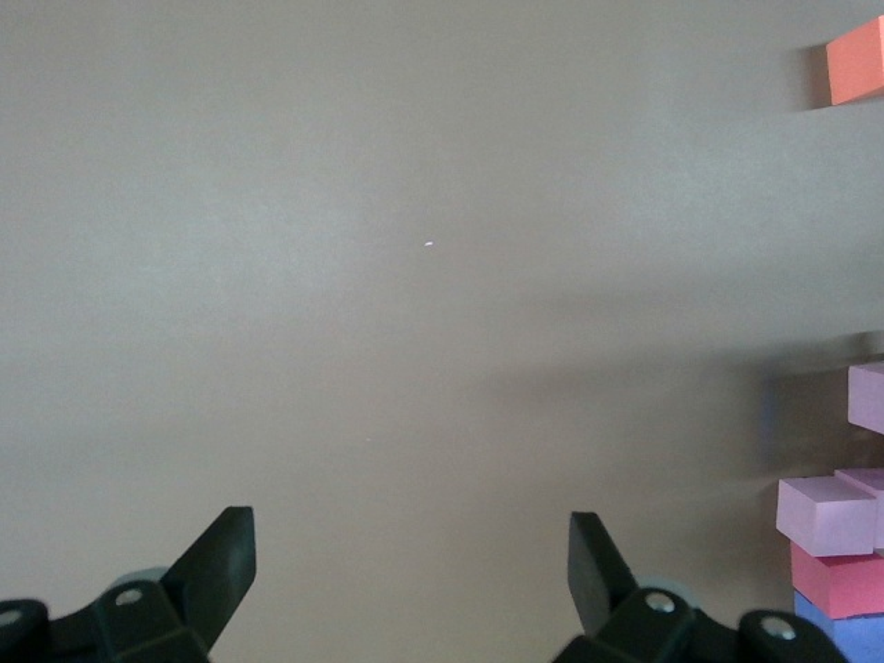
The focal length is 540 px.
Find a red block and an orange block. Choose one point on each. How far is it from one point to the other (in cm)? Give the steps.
Red block: pixel (846, 586), depth ≈ 54.6 cm
Orange block: pixel (854, 54), depth ≈ 50.1 cm
Gap in the image plane ≈ 52.3 cm
Depth gap = 54.6 - 50.1 = 4.5 cm
Distance = √(gap in the image plane² + depth gap²) = √(52.3² + 4.5²) = 52.5 cm
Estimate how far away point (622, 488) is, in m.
0.587
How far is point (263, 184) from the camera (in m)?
0.536
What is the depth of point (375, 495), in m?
0.583
